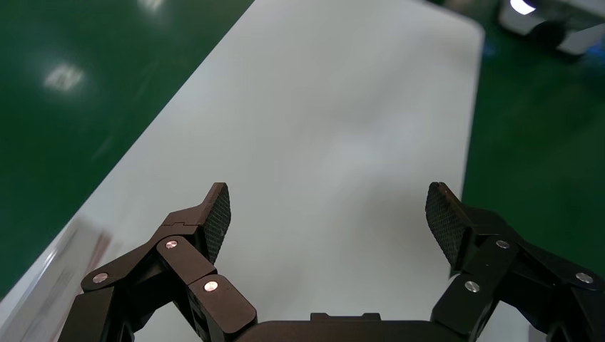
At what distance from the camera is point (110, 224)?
442 millimetres

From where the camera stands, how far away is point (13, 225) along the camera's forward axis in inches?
17.77

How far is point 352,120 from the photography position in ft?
1.791

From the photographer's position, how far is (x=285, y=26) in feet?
1.971

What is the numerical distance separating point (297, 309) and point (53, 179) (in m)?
0.429

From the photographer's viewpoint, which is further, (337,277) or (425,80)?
(425,80)

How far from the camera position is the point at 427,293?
0.470m

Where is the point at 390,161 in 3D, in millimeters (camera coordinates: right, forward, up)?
(150, 532, 23)

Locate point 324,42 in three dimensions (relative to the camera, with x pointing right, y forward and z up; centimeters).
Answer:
(4.1, 60.9, 26.1)

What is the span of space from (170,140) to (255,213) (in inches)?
6.90

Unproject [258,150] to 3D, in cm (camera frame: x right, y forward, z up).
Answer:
(-7.1, 49.2, 3.8)

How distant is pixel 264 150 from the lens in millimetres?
493

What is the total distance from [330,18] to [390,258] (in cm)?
48.7

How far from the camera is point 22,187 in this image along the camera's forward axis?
1.555 ft

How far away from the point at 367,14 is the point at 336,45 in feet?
0.449

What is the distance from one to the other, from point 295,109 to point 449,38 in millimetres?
442

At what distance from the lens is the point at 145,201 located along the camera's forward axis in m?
0.456

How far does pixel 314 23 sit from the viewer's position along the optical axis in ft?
2.046

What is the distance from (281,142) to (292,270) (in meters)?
0.199
